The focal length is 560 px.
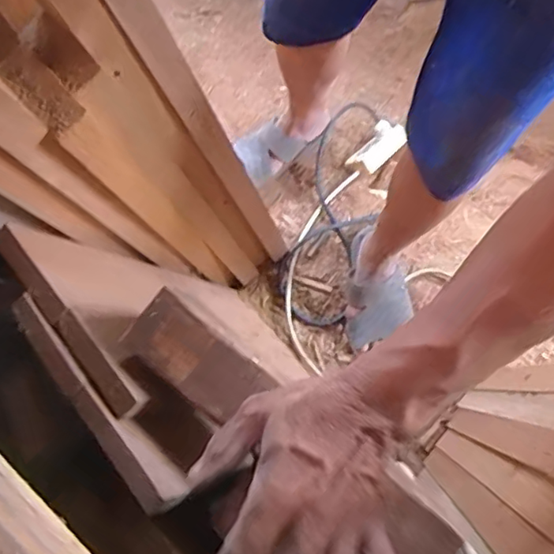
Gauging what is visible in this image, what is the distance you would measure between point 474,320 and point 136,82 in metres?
0.396

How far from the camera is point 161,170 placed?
65.2cm

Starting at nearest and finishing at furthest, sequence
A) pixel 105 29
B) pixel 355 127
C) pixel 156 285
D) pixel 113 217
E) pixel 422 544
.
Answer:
pixel 422 544
pixel 105 29
pixel 113 217
pixel 156 285
pixel 355 127

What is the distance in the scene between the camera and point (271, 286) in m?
1.043

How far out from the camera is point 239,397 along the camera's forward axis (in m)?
0.444

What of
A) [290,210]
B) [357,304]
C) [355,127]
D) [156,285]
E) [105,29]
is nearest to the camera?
[105,29]

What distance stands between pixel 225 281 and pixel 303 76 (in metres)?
0.378

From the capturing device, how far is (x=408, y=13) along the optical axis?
1.435m

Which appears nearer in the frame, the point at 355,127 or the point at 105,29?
the point at 105,29

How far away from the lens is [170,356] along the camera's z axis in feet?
1.497

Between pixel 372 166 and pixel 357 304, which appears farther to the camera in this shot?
pixel 372 166

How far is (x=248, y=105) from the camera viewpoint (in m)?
1.267

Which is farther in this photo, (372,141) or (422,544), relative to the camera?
(372,141)

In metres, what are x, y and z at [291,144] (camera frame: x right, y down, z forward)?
(0.028, -0.263, 1.119)

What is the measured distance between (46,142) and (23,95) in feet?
0.145

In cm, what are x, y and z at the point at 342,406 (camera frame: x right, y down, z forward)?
(4.0, 7.9, 34.5)

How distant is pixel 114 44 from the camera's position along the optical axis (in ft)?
1.608

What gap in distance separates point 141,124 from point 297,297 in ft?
1.719

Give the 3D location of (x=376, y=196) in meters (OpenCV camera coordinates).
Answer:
(0.199, -0.161, 1.137)

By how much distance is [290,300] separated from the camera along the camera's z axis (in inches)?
40.24

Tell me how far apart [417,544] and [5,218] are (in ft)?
1.455

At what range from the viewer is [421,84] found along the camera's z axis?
2.060 feet

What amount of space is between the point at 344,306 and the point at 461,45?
56.4 cm
